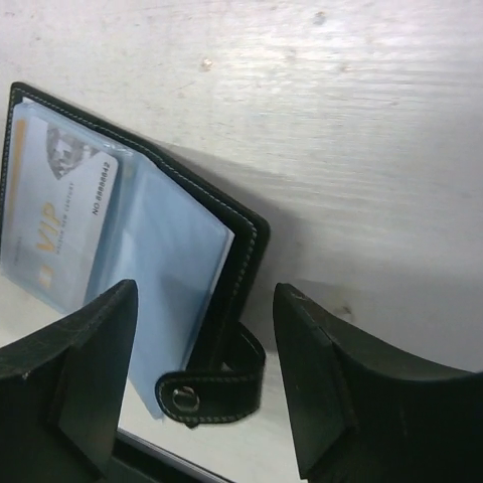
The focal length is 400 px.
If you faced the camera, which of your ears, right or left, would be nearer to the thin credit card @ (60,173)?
Right.
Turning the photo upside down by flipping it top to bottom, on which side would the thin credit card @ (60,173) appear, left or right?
Left.
